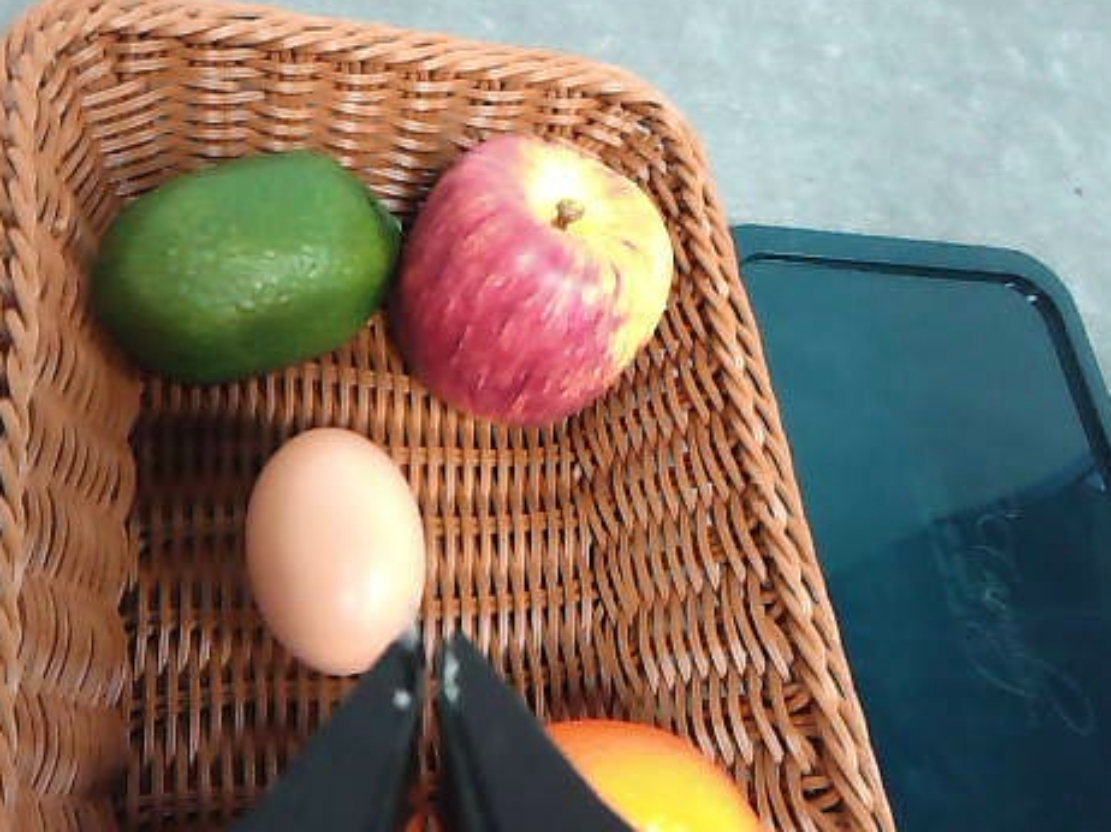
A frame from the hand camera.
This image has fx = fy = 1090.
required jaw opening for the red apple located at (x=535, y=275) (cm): 7
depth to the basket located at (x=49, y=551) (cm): 23
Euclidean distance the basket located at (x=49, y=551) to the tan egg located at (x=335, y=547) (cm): 6
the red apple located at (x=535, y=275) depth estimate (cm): 27
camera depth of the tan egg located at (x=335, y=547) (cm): 25
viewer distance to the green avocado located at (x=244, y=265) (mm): 261
